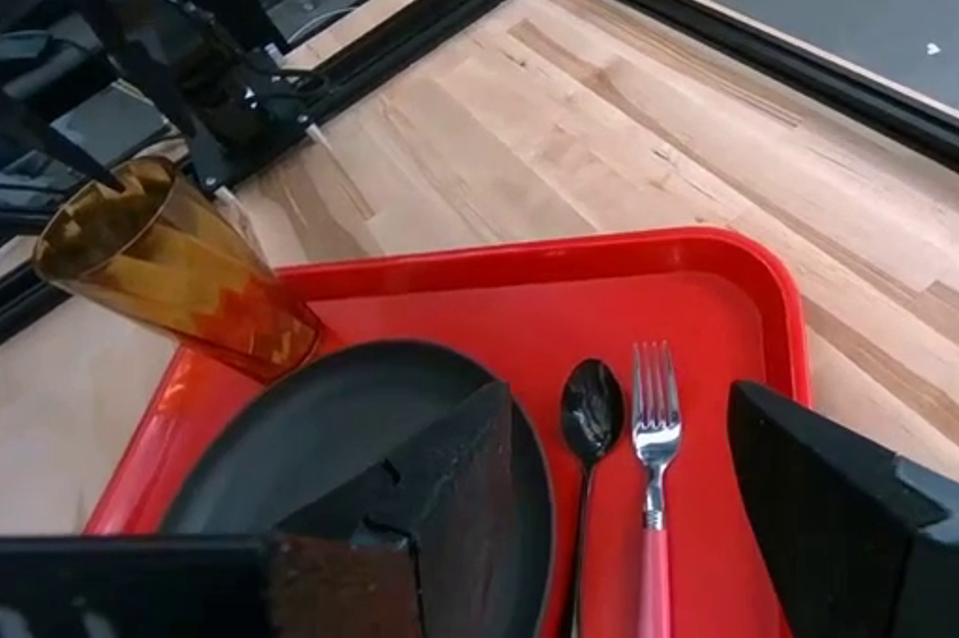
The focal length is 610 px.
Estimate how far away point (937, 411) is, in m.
0.308
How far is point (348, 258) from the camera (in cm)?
50.0
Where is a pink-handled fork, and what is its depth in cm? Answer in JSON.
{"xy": [655, 391], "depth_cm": 35.7}
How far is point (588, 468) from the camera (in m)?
0.343
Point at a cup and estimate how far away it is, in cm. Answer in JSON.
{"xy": [137, 250], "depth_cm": 32.2}
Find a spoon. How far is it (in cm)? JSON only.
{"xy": [592, 396], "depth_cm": 35.0}
